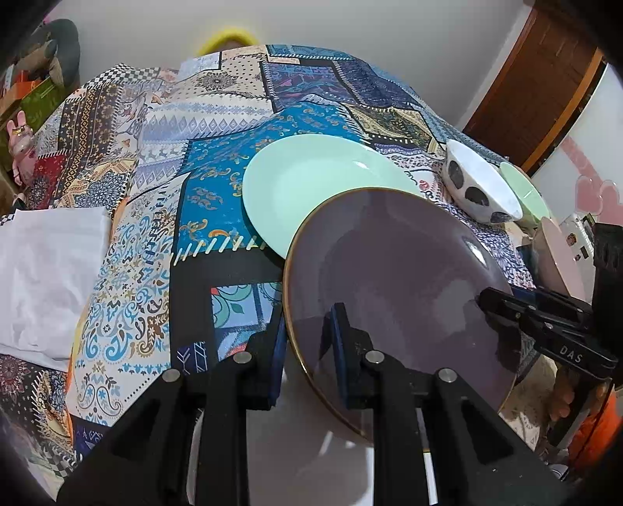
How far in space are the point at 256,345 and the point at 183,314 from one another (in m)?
0.08

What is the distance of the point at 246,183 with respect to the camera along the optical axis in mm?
185

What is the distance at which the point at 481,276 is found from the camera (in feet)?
0.57

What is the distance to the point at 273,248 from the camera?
6.27 inches

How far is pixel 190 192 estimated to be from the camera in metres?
0.20

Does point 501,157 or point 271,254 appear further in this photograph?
point 501,157

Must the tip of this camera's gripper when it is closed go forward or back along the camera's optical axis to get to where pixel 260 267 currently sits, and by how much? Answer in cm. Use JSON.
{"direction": "forward", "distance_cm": 3.3}

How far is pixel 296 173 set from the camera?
0.22 meters

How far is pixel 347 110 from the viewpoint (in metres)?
0.34

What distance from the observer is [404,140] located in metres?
0.32

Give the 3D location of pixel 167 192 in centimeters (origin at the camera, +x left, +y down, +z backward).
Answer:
(15.6, -6.4, -21.8)

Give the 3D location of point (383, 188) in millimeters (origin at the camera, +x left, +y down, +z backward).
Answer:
(-57, -50, -180)

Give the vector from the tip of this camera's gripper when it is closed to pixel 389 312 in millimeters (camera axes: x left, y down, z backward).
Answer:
(-49, 4, -11)

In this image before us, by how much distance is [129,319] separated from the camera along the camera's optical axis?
0.14m

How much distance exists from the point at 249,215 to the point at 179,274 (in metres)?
0.07

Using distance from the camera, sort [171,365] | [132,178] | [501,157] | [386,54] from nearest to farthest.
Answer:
[171,365], [132,178], [501,157], [386,54]

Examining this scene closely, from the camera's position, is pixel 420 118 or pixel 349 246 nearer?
pixel 349 246

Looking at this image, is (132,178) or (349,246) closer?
(349,246)

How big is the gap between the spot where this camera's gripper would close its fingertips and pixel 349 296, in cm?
2.5

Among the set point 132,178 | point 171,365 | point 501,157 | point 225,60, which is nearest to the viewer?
point 171,365

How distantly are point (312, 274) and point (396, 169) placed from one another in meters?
0.19

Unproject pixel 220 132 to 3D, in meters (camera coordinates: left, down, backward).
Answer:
(0.149, -0.193, -0.334)

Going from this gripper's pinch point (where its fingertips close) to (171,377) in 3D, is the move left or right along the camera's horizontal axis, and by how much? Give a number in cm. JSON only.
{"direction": "left", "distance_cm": 4.6}

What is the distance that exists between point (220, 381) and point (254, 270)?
0.336 feet

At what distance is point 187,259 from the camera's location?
16.0 centimetres

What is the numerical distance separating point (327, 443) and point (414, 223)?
0.563ft

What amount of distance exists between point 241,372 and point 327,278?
0.263 ft
